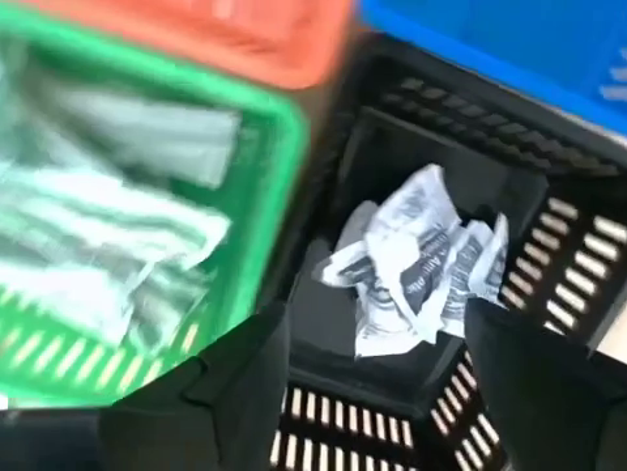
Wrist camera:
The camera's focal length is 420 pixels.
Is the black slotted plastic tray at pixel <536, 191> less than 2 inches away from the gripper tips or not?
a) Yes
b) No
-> b) No
